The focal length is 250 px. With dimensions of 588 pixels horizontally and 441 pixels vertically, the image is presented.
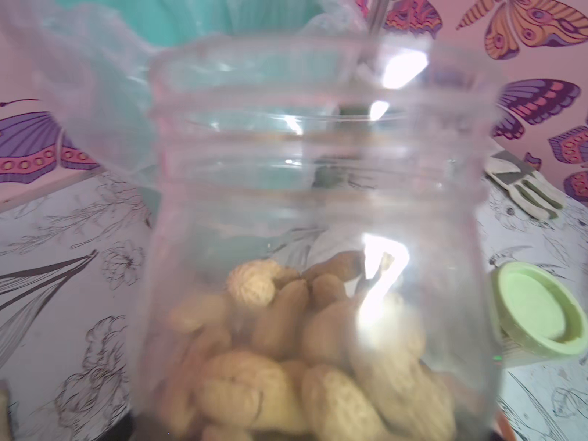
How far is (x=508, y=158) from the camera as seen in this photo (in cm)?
55.4

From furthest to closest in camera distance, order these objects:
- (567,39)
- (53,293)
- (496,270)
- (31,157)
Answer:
(567,39) → (31,157) → (53,293) → (496,270)

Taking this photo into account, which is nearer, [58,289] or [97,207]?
[58,289]

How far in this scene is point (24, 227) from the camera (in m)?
0.35

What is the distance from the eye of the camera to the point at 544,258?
423mm

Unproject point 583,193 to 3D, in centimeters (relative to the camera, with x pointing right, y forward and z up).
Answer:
(65.5, 53.6, 5.7)

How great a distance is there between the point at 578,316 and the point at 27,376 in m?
0.53

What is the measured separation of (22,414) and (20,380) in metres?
0.03

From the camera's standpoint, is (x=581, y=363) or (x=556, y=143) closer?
(x=581, y=363)

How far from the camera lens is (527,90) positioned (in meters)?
0.52

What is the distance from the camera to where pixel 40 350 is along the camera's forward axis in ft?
0.90

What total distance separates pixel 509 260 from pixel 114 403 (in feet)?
1.91

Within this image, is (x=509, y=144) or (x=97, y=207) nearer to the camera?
(x=97, y=207)

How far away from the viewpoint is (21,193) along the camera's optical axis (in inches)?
15.19

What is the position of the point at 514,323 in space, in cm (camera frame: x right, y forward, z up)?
(19.1, 20.9, -8.3)

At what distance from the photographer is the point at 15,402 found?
0.819 ft

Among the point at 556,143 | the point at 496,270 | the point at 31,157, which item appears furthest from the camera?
the point at 556,143

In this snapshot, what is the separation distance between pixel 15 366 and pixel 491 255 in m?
0.65

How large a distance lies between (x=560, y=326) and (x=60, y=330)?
0.50 m

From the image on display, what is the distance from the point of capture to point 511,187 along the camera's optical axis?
1.661 feet

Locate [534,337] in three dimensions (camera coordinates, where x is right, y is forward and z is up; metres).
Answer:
(0.201, 0.201, -0.091)

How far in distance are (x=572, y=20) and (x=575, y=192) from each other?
0.33 metres

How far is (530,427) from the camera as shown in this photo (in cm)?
28.5
